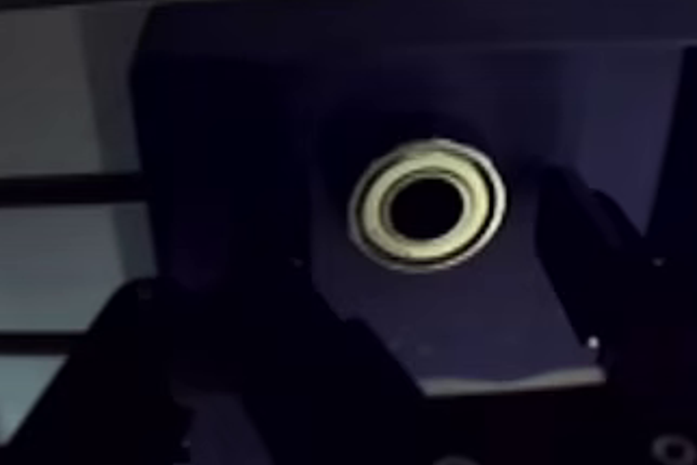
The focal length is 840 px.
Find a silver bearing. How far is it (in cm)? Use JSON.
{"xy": [425, 213], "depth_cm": 18.0}
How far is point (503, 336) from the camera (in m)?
0.209
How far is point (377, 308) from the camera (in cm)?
20.4
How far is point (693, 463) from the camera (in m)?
0.078
